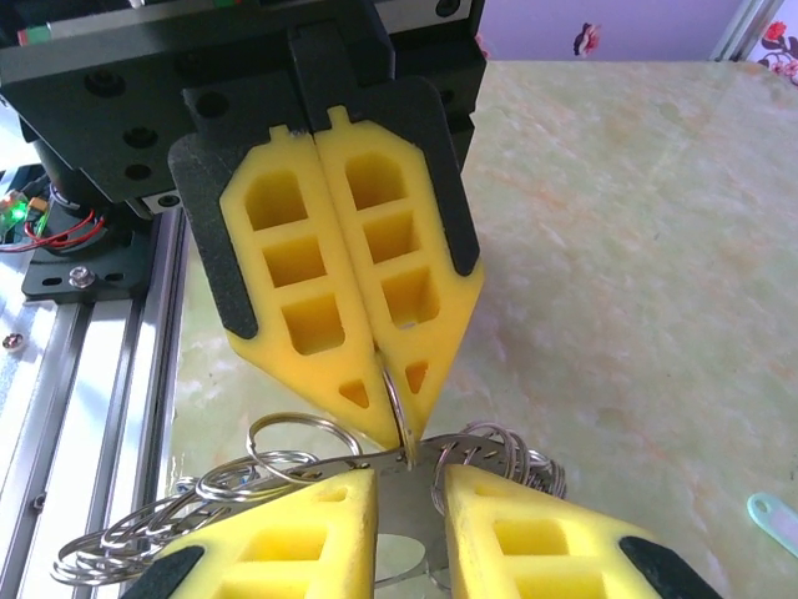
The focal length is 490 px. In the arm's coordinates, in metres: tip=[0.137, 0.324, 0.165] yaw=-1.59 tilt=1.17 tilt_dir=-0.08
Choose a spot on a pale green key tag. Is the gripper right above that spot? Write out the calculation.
Pale green key tag: pixel (771, 514)
Where the gripper would land: (398, 535)
Offset right in the image ≈ 0.207 m
Offset up in the image ≈ 0.047 m
Image right, in the arm's axes = (cos(yaw), sin(yaw)) = (cos(-1.59), sin(-1.59)) = (-0.019, -1.000)
Image up, in the arm's axes = (-sin(yaw), cos(yaw)) = (1.000, -0.019)
Move = offset right × image right + offset up × image up = 0.207 × (-0.019, -1.000) + 0.047 × (1.000, -0.019) = (0.043, -0.208) m
New position = tip + move = (0.137, 0.324) + (0.043, -0.208) = (0.180, 0.116) m
Distance to move = √(0.043² + (-0.208)²) = 0.212 m
Lined up (within 0.02 m)? 0.212 ≥ 0.02, so no
